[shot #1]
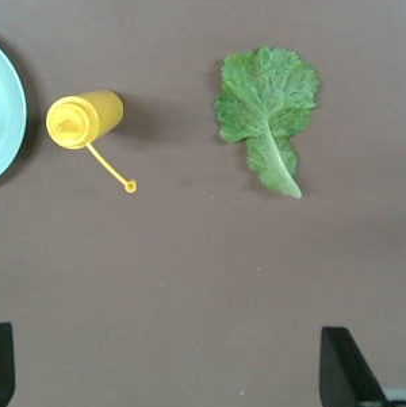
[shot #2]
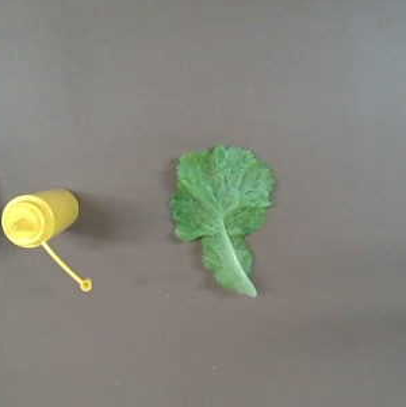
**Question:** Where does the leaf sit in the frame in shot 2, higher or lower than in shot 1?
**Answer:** Lower.

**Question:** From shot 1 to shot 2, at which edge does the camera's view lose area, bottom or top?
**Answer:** Bottom.

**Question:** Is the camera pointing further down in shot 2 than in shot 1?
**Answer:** No.

